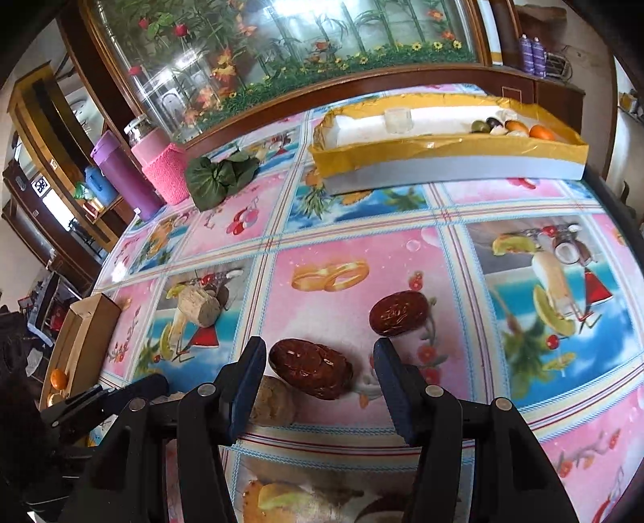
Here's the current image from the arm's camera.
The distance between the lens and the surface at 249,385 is 9 cm.
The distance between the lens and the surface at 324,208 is 21 cm.
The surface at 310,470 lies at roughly 10 cm from the camera.
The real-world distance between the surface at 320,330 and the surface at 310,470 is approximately 8 cm.
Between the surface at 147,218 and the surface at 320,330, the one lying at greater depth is the surface at 147,218.
